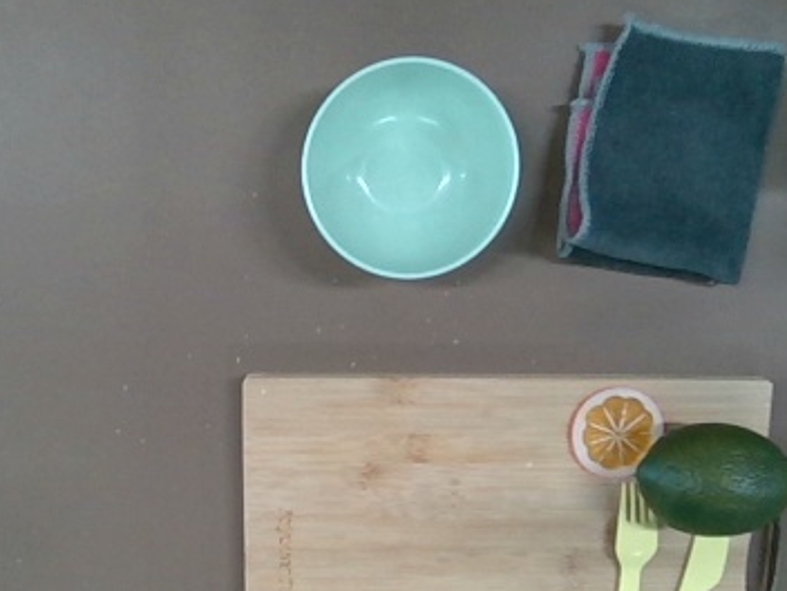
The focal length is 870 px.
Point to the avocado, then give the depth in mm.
<716, 477>, 484 millimetres
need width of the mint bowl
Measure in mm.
120 millimetres
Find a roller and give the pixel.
There isn't a roller in this view.
